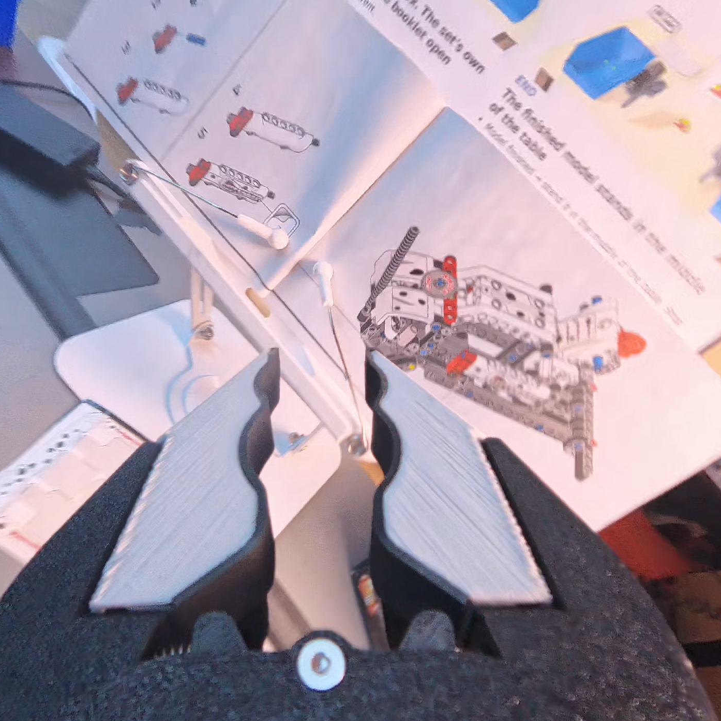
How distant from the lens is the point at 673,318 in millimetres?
191

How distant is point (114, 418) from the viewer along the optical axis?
0.294 metres

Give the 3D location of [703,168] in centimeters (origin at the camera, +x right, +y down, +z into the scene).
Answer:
(13.6, -7.5, 18.8)

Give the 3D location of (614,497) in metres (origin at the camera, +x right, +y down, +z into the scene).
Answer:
(0.114, 0.064, 0.196)

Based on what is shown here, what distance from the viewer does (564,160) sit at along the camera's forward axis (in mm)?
197

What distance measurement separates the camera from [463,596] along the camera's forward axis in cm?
6.2

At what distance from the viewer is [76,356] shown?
0.308 meters

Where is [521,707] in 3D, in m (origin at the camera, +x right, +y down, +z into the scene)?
(0.018, 0.040, 0.046)

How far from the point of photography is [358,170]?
0.684 ft

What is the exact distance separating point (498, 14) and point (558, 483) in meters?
0.210

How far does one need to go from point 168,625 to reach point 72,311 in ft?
1.177

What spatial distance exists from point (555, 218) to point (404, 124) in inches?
3.11

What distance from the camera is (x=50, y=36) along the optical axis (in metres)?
1.708

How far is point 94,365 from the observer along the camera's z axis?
312 millimetres

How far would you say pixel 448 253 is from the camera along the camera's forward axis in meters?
0.201
